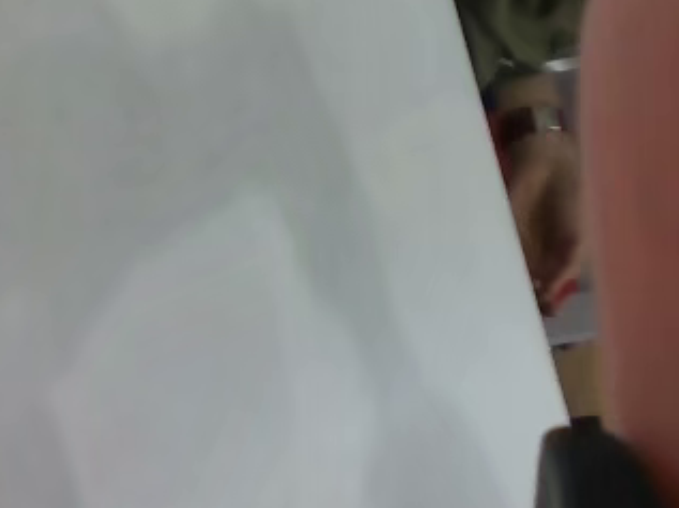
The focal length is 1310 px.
1. Find the depth of point 455,198. Reply in plain English.
65.4 cm, roughly.
2. Need the farther of point 264,412 and point 333,65 from the camera. Reply in plain English.
That would be point 333,65.
3. Which is closer to where the photo was taken from, point 221,288 or point 495,408? Reply in plain English.
Point 221,288 is the nearer one.
4. Tell me if point 369,46 is nearer to the camera than 20 cm. Reply YES or NO.
NO.
5. Estimate the distance from the camera to point 146,20. Reply in plain English.
Point 146,20 sits about 44.1 cm away.
6. Q: distance between point 495,408 and point 333,65? Reply in plain English.
19.7 cm
7. Calculate the distance from point 221,288 to point 264,412. Reply in plain English.
~4.6 cm
